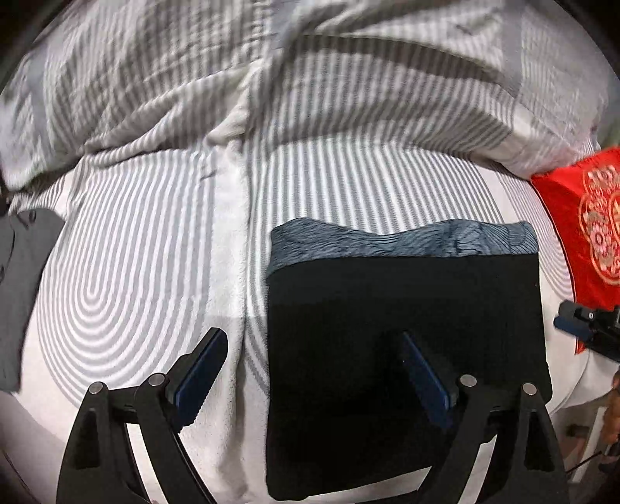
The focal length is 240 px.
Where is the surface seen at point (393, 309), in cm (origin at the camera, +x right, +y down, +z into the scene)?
(5.4, 3.0, 14.9)

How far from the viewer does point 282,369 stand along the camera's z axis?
0.465 feet

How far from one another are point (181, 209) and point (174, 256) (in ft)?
0.20

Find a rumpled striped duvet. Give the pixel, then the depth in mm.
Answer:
(271,77), 214 mm

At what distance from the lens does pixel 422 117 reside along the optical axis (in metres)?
0.26

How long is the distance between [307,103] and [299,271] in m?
0.22

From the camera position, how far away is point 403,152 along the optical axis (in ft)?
1.04

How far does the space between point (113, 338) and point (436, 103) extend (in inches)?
19.13

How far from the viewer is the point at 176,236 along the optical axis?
240 millimetres

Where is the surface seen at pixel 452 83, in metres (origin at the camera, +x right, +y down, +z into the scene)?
(0.182, -0.234, 0.203)

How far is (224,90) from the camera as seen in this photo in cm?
22.7

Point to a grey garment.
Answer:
(23, 279)

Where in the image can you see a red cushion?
(581, 225)

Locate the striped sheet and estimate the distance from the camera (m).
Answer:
(155, 240), 0.232 m

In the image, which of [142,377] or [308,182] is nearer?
[142,377]

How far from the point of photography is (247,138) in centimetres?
29.1

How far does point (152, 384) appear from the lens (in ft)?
0.21

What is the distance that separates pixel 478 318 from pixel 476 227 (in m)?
0.08

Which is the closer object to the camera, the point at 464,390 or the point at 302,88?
the point at 464,390

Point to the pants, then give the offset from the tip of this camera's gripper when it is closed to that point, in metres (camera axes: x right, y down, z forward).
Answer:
(403, 310), offset (0.061, -0.004, 0.018)

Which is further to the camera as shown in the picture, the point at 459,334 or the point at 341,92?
the point at 341,92

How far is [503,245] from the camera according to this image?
0.17 metres
